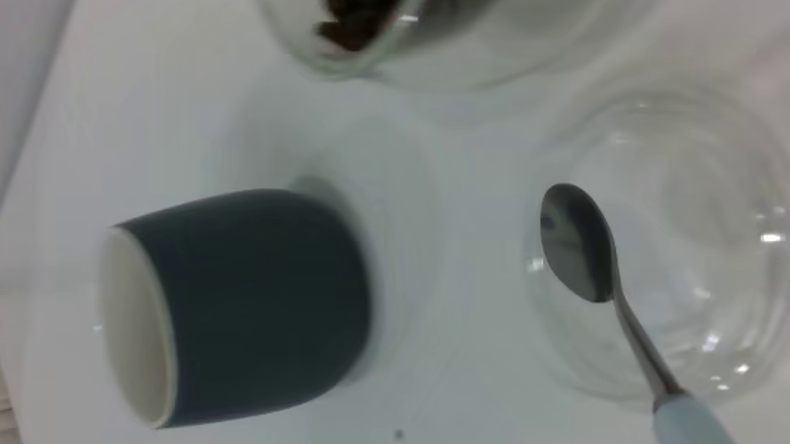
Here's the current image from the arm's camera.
To slide the cup toward the centre of the photo, which side of it should I push, left or right?
Answer:
Left.
Scanning the photo from its left edge to its right, does the centre come after or before the cup?
Answer:
After.
